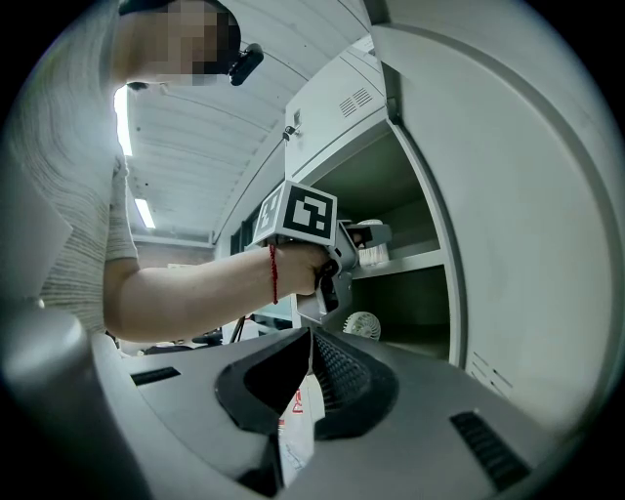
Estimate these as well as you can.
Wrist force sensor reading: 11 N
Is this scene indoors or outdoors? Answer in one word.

Indoors

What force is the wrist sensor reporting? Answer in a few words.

11 N

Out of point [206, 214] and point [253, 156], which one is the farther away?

point [206, 214]

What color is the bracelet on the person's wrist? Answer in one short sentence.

The bracelet is red.

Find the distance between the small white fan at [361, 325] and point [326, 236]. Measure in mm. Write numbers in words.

one hundred sixty-one millimetres

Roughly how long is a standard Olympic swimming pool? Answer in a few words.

50 meters

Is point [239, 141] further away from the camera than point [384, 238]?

yes

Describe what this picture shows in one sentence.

A person reaches toward an open metal cabinet with a hand-held device that has a black and white square marker on it.

